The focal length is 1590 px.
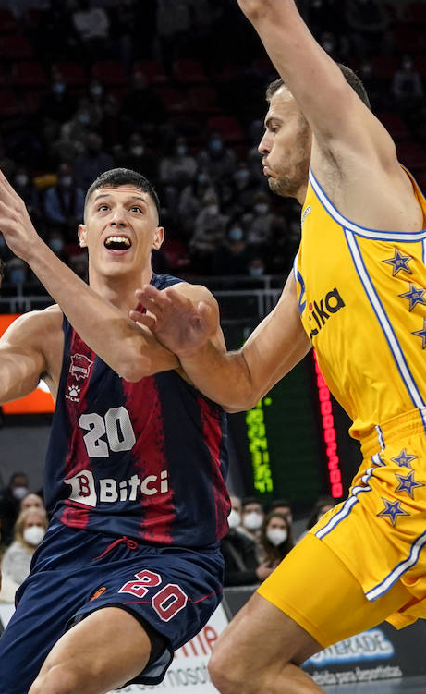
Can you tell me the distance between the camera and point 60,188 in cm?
1876

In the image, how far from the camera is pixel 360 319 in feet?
13.8

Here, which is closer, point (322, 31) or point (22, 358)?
point (22, 358)

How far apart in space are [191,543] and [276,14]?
1.56 metres

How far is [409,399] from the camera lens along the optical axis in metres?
4.23

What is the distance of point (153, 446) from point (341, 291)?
84 centimetres

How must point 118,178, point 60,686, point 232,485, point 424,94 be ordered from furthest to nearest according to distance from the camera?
point 424,94
point 232,485
point 118,178
point 60,686

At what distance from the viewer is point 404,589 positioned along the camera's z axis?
4203 mm

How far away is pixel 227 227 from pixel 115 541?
14.5 meters

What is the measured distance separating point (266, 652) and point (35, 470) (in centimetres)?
1189

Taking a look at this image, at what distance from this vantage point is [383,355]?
4.22m

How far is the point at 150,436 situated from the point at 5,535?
32.1 feet

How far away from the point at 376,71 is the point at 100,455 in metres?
19.5

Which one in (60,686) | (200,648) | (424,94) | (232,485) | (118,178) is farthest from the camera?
(424,94)

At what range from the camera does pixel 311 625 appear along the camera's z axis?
4139 millimetres

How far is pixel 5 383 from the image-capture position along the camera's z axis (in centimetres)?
471

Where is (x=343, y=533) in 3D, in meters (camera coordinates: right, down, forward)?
(0.34, 0.49, 4.18)

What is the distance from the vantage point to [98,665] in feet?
13.7

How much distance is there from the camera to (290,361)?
4842 mm

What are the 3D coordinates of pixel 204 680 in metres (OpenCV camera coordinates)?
(-0.07, 2.84, 13.61)

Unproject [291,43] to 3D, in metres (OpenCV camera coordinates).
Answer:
(0.20, -0.79, 4.13)

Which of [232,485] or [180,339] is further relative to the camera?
[232,485]

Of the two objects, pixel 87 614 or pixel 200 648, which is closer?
pixel 87 614
